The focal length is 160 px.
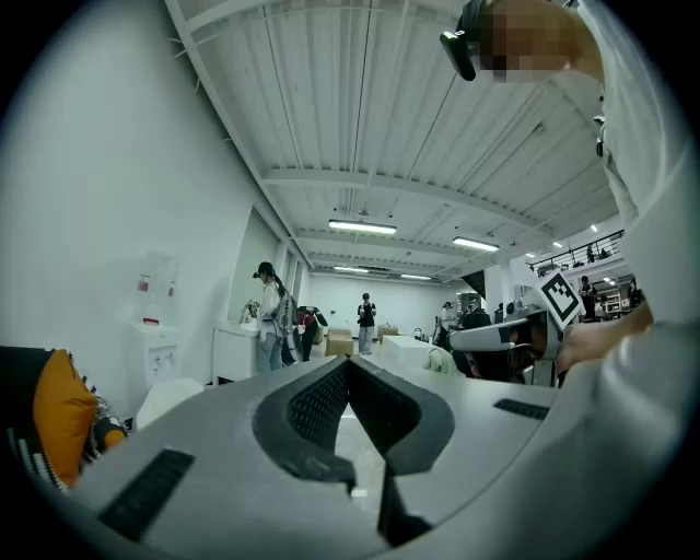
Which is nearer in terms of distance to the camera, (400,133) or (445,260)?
(400,133)

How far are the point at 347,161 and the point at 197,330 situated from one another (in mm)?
2568

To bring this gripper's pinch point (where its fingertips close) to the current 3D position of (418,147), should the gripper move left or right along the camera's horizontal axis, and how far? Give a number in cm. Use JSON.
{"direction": "right", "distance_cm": 80.3}

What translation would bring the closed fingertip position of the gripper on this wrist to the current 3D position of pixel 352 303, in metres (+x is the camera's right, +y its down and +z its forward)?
(0.203, 0.831, 4.831)

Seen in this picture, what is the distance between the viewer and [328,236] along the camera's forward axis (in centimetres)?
384.5

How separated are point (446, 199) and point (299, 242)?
3481mm

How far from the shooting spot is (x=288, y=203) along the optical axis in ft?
9.31

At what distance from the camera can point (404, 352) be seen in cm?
269.9

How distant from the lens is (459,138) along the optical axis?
1235 millimetres

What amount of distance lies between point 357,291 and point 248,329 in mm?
3595

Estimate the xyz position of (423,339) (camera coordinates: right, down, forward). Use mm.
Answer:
(1791, 1501, 3439)

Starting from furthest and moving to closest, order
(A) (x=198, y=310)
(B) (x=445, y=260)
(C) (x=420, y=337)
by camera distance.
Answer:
(B) (x=445, y=260)
(C) (x=420, y=337)
(A) (x=198, y=310)

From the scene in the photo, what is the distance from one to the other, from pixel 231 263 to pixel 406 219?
117.35 inches

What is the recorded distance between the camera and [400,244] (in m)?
3.83

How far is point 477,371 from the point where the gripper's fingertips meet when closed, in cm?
18.4

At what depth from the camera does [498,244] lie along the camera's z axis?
320.4cm

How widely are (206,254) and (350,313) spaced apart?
160.31 inches

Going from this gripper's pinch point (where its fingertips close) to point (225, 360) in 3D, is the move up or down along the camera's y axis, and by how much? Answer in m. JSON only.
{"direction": "down", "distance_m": 0.918}

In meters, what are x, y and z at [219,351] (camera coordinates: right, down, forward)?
(-1.435, 0.881, 1.507)

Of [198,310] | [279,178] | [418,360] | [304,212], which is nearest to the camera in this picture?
[198,310]

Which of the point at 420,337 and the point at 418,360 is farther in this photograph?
the point at 420,337

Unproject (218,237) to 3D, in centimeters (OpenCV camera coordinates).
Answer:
(-141.8, -40.6, 155.2)

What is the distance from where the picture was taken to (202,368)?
4.287ft

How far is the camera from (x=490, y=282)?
13.156 feet

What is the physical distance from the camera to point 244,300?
2458 millimetres

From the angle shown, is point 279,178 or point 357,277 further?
point 357,277

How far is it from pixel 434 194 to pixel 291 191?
2.19 meters
